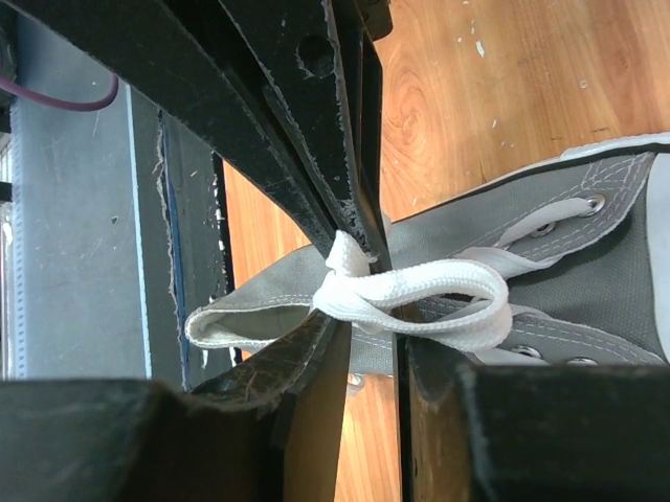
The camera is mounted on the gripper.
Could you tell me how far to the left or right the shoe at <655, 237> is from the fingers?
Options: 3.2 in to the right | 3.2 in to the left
3.2 in to the right

